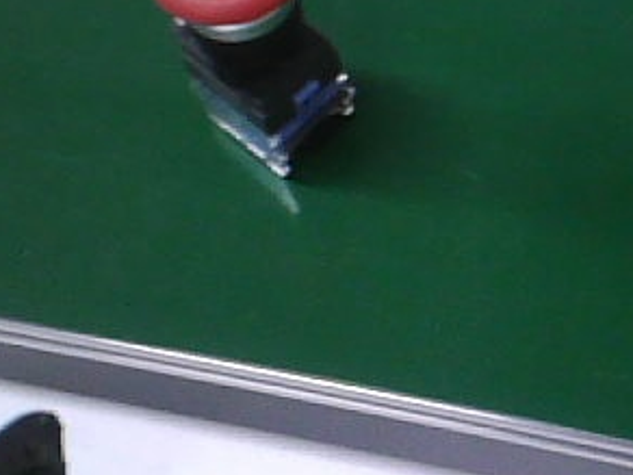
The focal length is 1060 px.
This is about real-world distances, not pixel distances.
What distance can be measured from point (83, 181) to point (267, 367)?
0.260 ft

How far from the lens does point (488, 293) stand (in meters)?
0.28

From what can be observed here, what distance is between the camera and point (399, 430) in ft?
0.96

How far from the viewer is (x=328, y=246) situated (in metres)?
0.29

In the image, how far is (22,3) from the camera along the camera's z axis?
0.34 meters

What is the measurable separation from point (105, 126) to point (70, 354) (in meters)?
0.07

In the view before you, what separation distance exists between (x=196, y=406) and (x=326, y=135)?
0.09 metres

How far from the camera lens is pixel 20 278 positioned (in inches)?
11.90

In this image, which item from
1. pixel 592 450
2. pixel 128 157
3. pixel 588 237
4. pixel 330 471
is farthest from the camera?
pixel 330 471

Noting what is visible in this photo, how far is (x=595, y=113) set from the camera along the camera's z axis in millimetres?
301

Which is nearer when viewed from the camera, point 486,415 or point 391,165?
point 486,415

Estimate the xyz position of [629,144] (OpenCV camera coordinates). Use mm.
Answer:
(89, -26, 295)

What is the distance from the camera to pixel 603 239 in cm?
28.4

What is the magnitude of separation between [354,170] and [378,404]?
6.8 centimetres

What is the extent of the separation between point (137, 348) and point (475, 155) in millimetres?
107

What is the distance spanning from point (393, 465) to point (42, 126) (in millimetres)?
147

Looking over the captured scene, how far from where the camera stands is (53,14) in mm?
340

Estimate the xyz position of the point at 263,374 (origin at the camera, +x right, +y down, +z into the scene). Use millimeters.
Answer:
(-14, 36, 284)

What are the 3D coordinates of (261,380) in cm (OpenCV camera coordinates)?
(-1.4, 3.7, 28.5)

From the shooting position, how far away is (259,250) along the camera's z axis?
0.30 meters

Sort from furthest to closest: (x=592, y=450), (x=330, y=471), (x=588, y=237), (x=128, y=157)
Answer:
(x=330, y=471), (x=128, y=157), (x=588, y=237), (x=592, y=450)

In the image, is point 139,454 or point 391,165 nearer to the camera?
point 391,165

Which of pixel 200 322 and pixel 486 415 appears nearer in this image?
pixel 486 415
